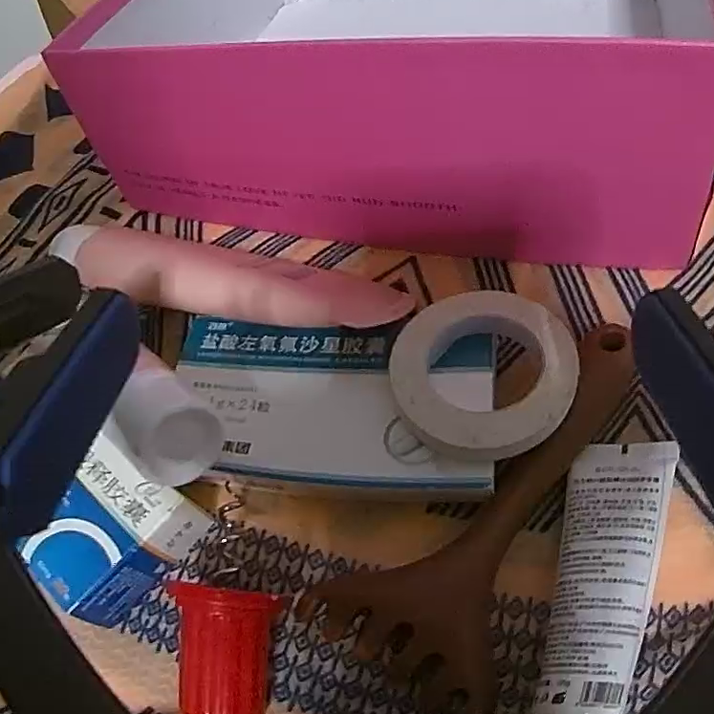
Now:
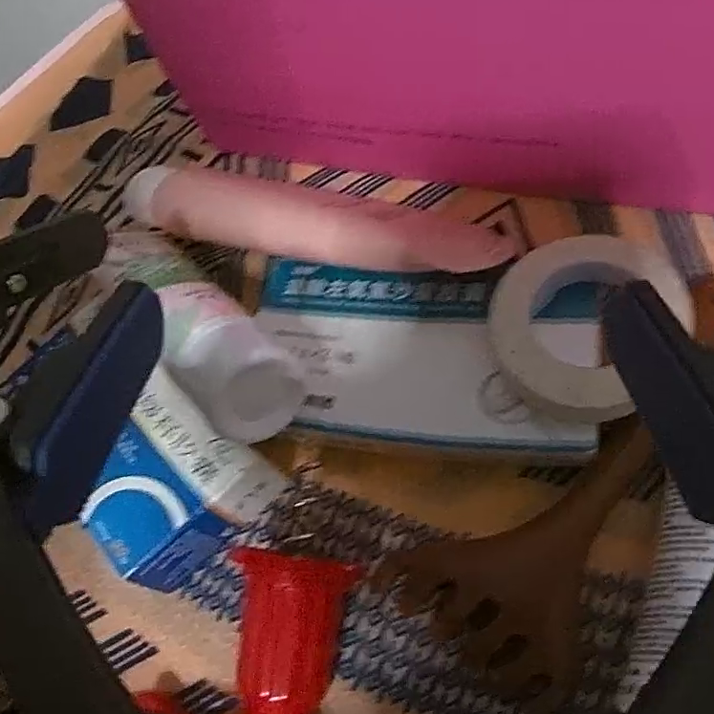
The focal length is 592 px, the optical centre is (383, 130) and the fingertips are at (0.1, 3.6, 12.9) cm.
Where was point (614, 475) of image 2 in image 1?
[512, 508]
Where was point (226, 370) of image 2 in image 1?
[152, 419]
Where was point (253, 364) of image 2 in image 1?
[178, 412]
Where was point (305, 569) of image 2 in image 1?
[235, 599]
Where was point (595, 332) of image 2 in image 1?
[491, 377]
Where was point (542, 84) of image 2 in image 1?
[439, 155]
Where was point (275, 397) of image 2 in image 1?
[198, 443]
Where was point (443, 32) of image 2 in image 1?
[347, 110]
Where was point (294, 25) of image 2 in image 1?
[209, 95]
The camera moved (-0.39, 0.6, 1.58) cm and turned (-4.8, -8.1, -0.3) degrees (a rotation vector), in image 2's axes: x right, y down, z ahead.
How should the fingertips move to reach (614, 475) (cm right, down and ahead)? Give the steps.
Match in image 1: (512, 508)
Lens distortion: too large to triangulate
Estimated depth ≈ 12.9 cm
Right of the camera ≈ 6.1 cm
Down from the camera ≈ 9.2 cm
From the fingertips = (right, down, depth) - fingertips = (6.1, 9.2, 12.9) - (0.1, 3.6, 12.9) = (6.0, 5.6, 0.0) cm
Between the fingers? no
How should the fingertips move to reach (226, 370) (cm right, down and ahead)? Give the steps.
Match in image 1: (152, 419)
Lens distortion: too large to triangulate
Estimated depth ≈ 15.3 cm
Right of the camera ≈ -4.4 cm
Down from the camera ≈ 6.8 cm
From the fingertips = (right, down, depth) - fingertips = (-4.4, 6.8, 15.3) - (0.1, 3.6, 12.9) = (-4.5, 3.2, 2.4) cm
Between the fingers? no
